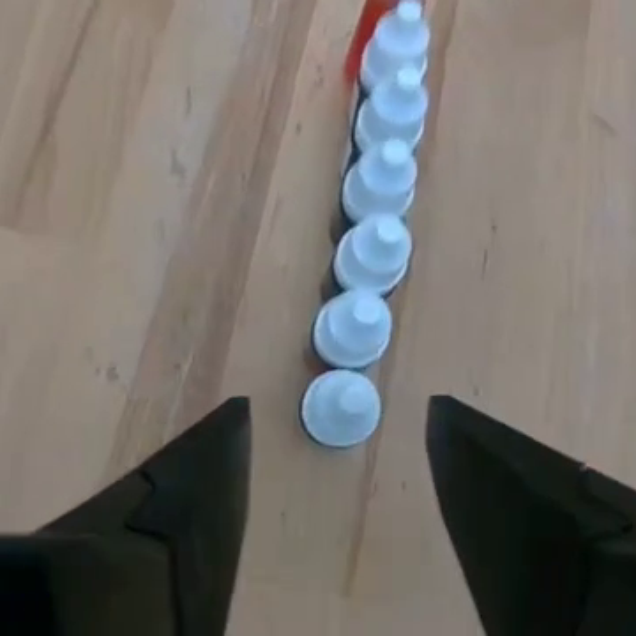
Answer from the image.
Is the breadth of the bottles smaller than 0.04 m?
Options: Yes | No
Yes
